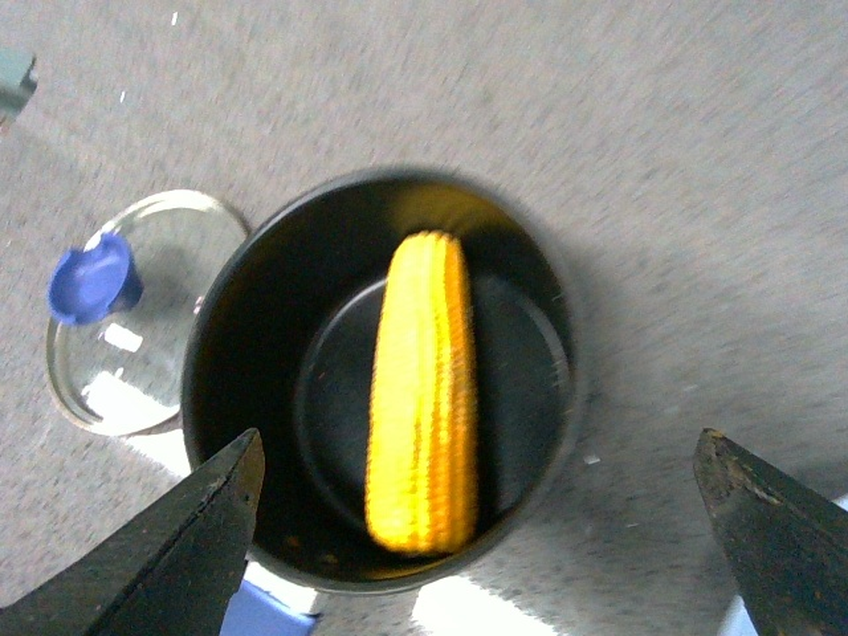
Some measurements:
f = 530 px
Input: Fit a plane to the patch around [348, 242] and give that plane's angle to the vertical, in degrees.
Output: About 3 degrees.
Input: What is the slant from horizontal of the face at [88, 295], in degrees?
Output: About 7 degrees.
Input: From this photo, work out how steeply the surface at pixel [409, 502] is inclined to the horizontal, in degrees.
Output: About 13 degrees.
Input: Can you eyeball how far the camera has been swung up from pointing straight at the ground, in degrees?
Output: About 26 degrees.
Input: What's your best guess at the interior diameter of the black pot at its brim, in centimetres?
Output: About 16 cm.
